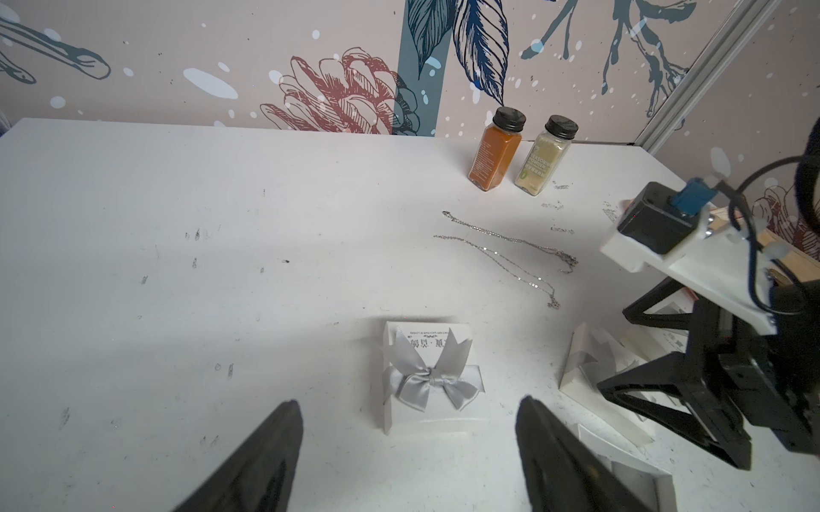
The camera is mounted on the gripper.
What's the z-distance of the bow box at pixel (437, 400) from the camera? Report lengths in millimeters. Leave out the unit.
207
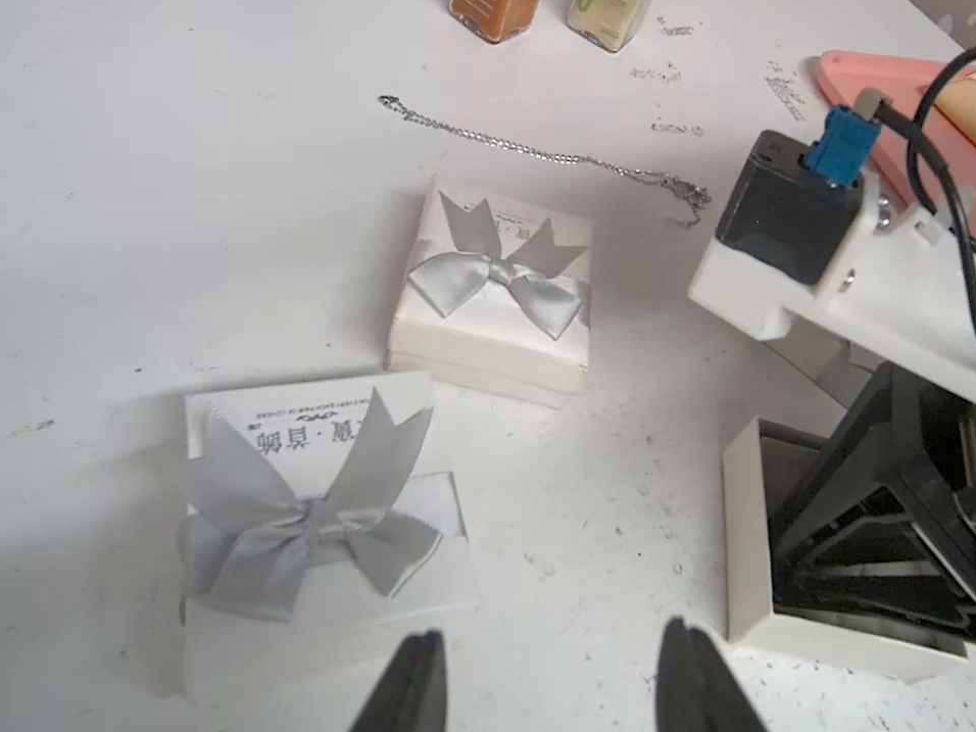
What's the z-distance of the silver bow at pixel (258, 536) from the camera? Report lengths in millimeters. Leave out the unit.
181
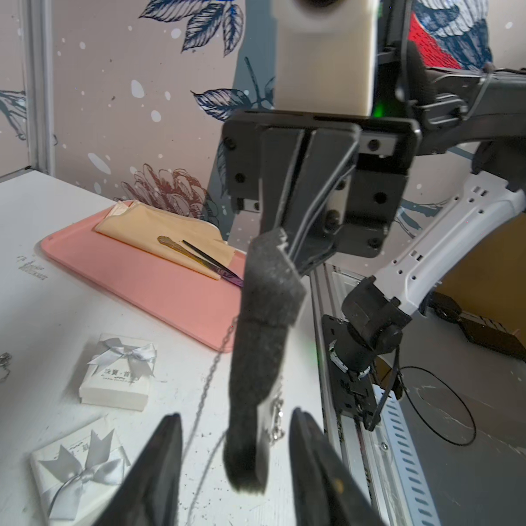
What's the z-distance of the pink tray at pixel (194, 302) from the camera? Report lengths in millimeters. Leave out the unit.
521
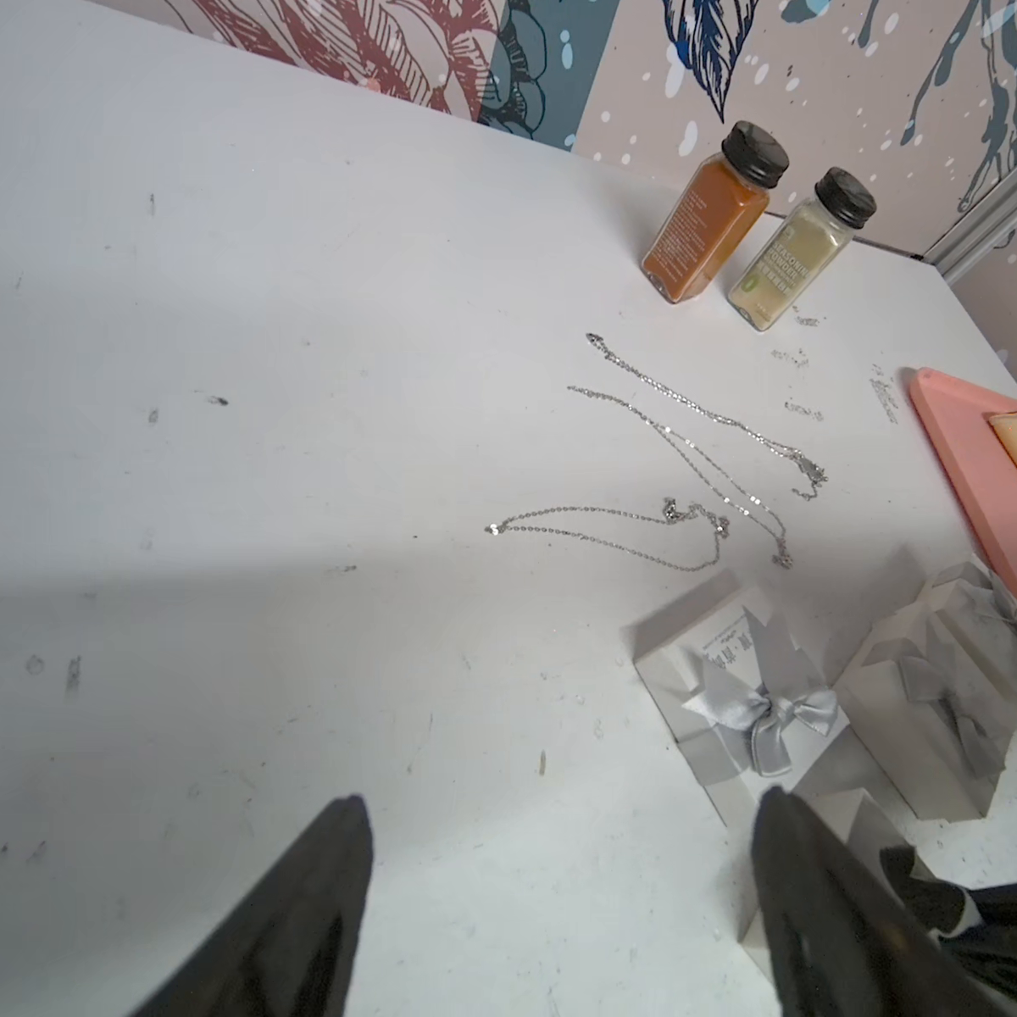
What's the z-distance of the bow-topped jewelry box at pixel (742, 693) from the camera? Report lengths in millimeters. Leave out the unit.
244
